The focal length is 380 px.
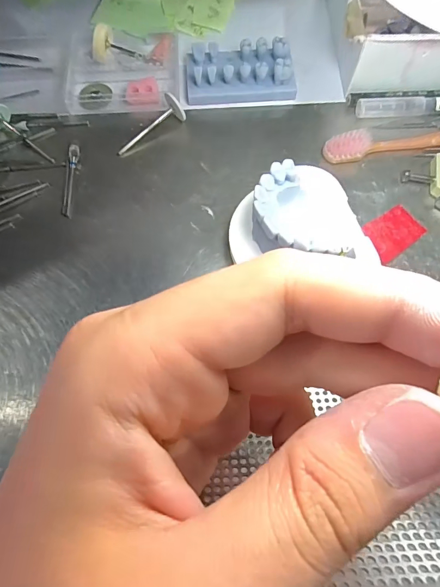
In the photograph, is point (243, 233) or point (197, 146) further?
point (197, 146)

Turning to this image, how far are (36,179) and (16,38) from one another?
0.408ft

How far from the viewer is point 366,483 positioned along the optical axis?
0.070m

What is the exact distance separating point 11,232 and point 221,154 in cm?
12.9

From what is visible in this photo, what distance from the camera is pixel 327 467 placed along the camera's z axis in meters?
0.071

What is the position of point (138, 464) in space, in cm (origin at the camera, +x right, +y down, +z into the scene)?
(-1.6, 3.3, 7.3)

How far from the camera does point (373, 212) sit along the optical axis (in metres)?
0.215

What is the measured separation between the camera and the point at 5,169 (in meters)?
0.228

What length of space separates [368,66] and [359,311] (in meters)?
0.218

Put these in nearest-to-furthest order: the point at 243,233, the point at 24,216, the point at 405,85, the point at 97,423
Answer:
the point at 97,423, the point at 243,233, the point at 24,216, the point at 405,85

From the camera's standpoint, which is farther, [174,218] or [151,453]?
[174,218]

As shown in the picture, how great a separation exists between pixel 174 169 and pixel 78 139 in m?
0.064

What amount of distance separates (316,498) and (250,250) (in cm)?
13.6

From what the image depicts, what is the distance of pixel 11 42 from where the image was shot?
26.4cm

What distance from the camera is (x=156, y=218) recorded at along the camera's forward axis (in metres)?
0.214

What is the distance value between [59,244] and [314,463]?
18.2 centimetres

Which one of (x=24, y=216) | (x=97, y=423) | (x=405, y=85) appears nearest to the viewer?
(x=97, y=423)

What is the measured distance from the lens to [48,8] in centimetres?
28.1

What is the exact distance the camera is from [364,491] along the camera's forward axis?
0.069 m

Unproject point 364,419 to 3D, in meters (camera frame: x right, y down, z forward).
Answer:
(0.028, 0.024, 0.074)

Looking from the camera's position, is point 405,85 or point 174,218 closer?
point 174,218

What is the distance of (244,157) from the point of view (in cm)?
23.0

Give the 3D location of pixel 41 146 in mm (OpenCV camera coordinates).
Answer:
(-109, -90, 233)
